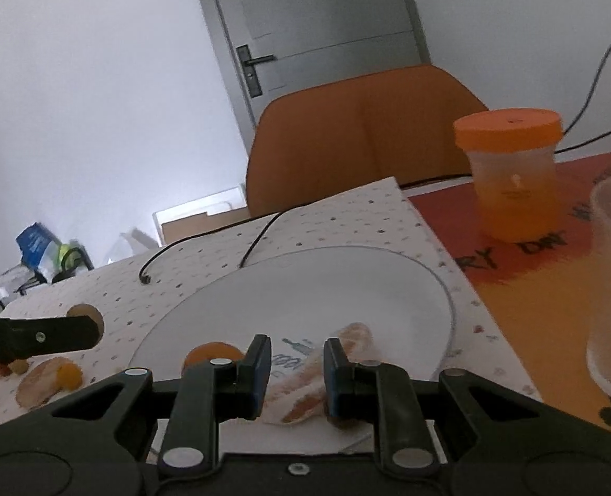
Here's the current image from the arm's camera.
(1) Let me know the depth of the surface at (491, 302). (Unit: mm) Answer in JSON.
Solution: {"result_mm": 263}
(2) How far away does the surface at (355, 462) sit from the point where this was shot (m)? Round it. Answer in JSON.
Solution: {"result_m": 0.06}
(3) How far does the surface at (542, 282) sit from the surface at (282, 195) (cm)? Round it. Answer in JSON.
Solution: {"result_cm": 49}
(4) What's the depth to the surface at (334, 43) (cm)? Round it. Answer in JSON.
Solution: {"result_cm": 153}
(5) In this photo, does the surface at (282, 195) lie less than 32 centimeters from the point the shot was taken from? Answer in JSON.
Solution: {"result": false}
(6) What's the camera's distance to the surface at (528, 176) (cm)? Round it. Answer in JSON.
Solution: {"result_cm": 29}
